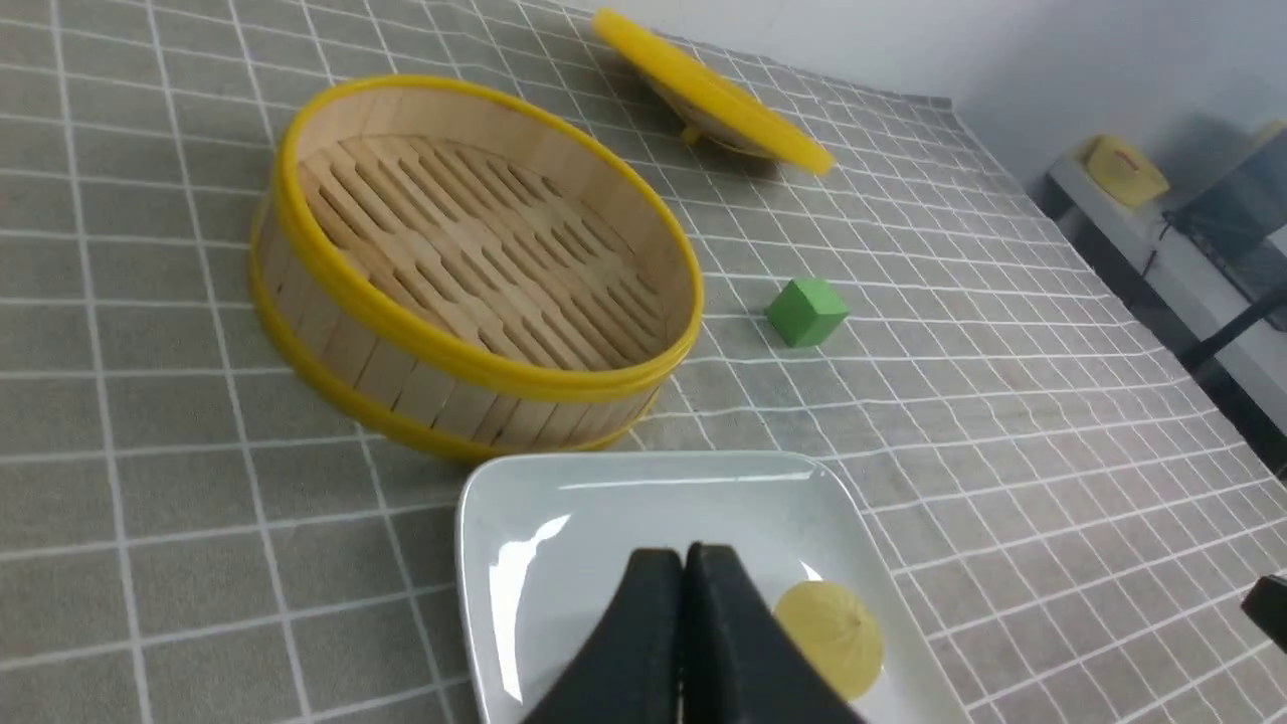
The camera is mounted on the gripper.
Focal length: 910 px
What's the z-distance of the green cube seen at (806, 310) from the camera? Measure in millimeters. It's about 597 mm away.
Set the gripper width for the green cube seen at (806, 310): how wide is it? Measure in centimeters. 4.7 cm, roughly.
